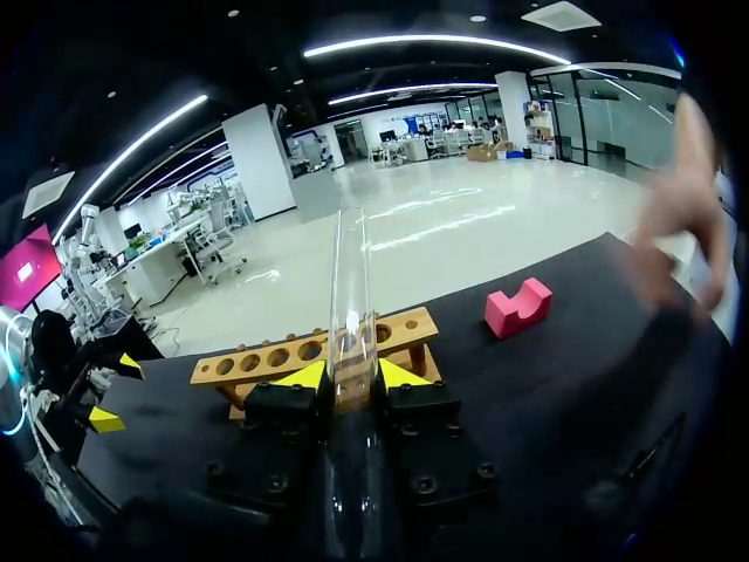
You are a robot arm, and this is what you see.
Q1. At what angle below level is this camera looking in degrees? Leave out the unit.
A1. 33

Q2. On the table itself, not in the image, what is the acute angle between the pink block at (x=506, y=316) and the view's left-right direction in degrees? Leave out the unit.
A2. 10

